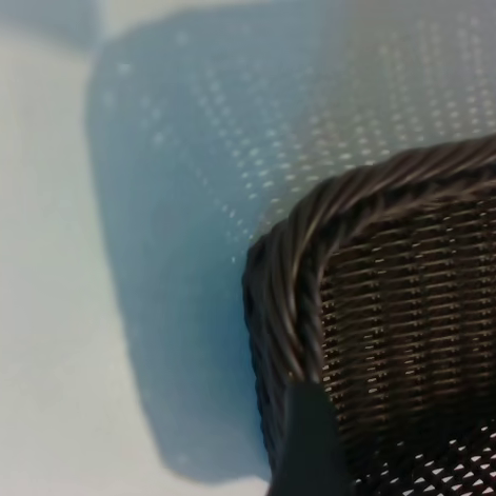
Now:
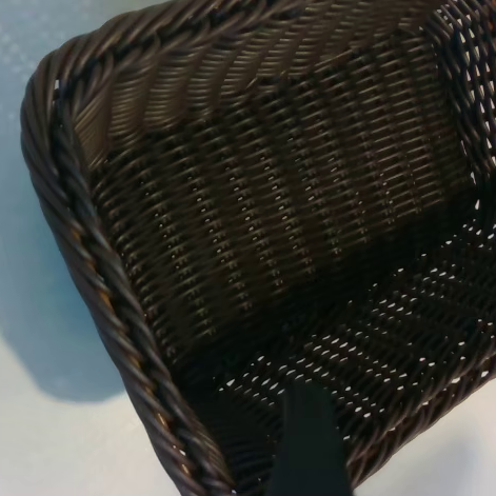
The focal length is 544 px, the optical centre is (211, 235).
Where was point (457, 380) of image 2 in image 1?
out of view
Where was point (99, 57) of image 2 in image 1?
[370, 197]
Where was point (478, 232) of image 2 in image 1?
out of view
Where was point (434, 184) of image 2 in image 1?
out of view
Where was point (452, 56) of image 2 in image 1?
out of view
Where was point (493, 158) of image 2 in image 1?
out of view
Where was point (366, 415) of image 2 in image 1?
out of view
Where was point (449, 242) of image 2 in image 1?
out of view
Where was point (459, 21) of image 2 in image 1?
out of view
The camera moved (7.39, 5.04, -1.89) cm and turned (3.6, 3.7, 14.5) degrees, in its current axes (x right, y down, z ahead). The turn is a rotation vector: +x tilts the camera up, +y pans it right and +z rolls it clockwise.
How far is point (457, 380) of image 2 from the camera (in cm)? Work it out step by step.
Match in image 1: out of view, so can't triangulate
Depth by eye ≈ 26.4 cm
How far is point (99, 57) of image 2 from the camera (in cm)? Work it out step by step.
Match in image 1: (370, 197)
Lens distortion: small
Without the rotation = (370, 197) rotated by (-3.6, -3.7, -14.5) degrees = (322, 198)
Parallax in x = 322 - 99 = 223 px
Pixels from centre = 322 - 211 = 111 px
Depth = (focal length · move right - pixels from centre · move ahead) / parallax = (544 · 7.39 - 111 · (-1.89)) / 223 = (4020.16 - (-209.79)) / 223 = 4229.95 / 223 = 19.0 cm
